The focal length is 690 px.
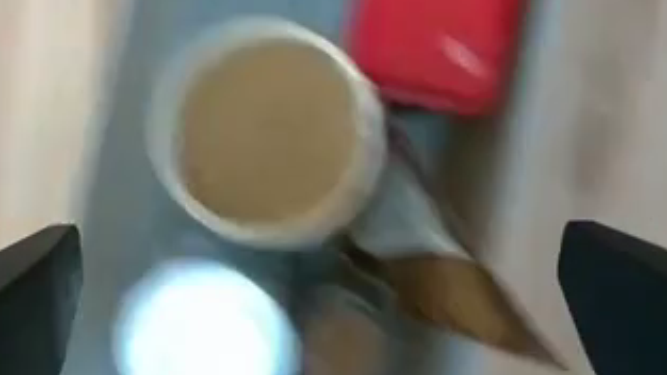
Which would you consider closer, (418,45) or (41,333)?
(41,333)

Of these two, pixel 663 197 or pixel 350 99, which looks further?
pixel 663 197

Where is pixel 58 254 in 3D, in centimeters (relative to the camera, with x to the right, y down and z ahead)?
(-3.9, 1.0, 9.5)

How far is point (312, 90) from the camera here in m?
0.177

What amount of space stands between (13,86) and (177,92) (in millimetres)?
143

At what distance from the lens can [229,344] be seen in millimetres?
180

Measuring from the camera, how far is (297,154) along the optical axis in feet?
0.586

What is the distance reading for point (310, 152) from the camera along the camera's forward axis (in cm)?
17.9

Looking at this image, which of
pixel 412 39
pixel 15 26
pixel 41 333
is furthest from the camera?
pixel 15 26

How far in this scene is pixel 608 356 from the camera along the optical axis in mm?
101

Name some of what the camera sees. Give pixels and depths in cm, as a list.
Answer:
- tan round cup [267, 139]: 17.8 cm
- brown packet [450, 288]: 20.9 cm
- white round lid [199, 348]: 18.0 cm

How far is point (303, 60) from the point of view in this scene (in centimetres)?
17.7

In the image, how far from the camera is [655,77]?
0.300 m

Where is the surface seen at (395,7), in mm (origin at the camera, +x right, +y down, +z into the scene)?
(18, -54, 205)

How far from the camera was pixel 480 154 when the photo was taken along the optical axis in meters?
0.296

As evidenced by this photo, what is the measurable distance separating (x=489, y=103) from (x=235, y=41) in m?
0.080

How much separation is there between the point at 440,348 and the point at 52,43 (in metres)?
0.197
